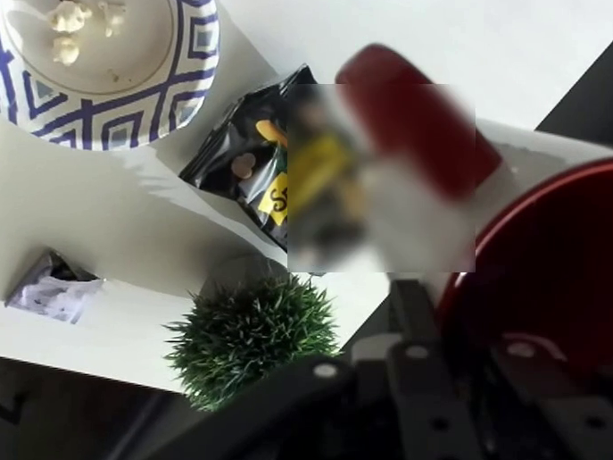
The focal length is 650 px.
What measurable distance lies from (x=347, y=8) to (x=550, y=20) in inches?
6.01

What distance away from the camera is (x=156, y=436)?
1115 mm

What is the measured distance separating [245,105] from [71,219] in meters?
0.168

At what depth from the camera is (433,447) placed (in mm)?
91

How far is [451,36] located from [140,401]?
0.878 metres

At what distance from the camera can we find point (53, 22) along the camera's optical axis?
397 mm

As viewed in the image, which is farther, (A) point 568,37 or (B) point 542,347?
(A) point 568,37

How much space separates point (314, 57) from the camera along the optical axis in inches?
17.93

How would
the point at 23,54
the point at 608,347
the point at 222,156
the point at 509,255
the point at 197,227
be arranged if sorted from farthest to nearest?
the point at 197,227 → the point at 222,156 → the point at 23,54 → the point at 509,255 → the point at 608,347

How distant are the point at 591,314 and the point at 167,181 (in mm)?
358

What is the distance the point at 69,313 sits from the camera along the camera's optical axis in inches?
21.83

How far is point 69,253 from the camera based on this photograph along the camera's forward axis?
52.2cm

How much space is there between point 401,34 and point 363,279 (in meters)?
0.237

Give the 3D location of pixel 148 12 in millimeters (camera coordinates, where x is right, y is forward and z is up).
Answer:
(-98, 411, 134)

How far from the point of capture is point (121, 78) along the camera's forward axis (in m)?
0.435

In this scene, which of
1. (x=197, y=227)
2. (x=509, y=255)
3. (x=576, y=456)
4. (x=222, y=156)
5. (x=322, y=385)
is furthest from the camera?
(x=197, y=227)

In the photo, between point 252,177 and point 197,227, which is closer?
point 252,177

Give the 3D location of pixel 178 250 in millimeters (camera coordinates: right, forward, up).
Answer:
(-105, 540, -17)

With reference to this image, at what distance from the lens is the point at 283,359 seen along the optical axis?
0.480 m

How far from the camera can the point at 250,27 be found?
433mm

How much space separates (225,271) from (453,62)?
0.238m

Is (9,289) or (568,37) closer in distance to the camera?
(568,37)

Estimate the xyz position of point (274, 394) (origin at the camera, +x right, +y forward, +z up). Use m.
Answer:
(-0.005, 0.112, -0.028)
